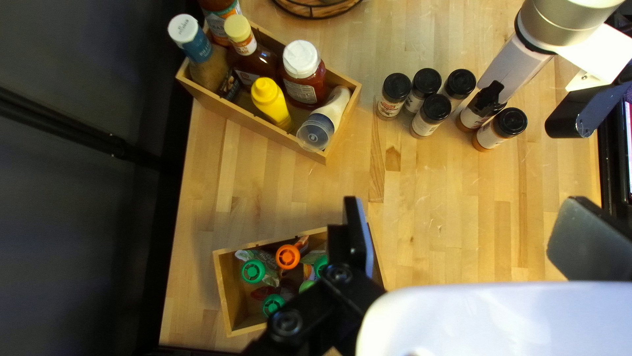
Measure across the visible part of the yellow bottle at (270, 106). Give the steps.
Physical size ≈ 3.9 cm
Endpoints: (264, 112), (283, 96)
Size in pixels = √((283 − 264)² + (112 − 96)²) = 25 px
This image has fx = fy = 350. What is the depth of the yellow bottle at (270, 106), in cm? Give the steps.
Distance = focal length × physical size ÷ size in pixels = 350 × 3.9 ÷ 25 = 54.6 cm
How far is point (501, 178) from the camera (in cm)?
62.8
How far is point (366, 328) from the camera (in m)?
0.075
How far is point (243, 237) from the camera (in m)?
0.636
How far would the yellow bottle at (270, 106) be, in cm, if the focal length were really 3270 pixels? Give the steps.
Distance = focal length × physical size ÷ size in pixels = 3270 × 3.9 ÷ 25 = 510.1 cm
